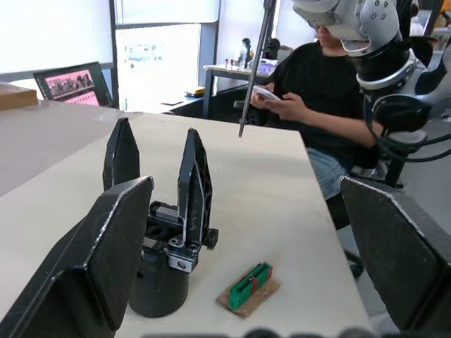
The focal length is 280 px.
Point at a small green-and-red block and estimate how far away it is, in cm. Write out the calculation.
Position in the image: (261, 274)
Edge pixels: (229, 303), (269, 264)
Size in pixels = sqrt((269 - 229)^2 + (303 - 264)^2) = 56 px
True size: about 4.7 cm
Distance from the camera = focal length * true size / size in pixels = 280 * 4.7 / 56 = 23.5 cm
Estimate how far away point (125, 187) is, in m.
0.08
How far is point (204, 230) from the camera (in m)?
0.19
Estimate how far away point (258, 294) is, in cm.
22.9
